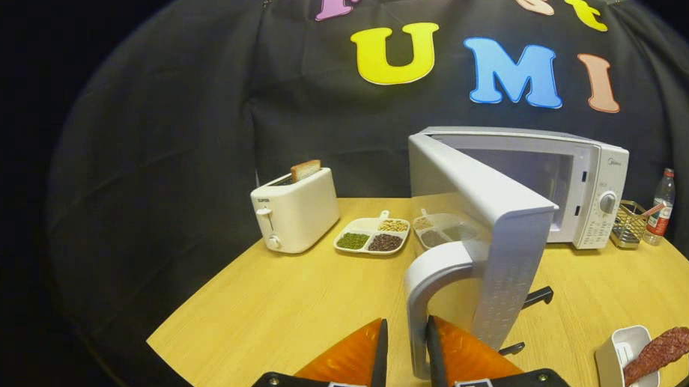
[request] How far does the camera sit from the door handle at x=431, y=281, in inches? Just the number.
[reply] 4.1
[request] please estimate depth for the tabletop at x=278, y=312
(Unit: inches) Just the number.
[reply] 13.6
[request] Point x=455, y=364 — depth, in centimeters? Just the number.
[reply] 7.1
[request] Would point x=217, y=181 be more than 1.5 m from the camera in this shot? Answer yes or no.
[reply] No
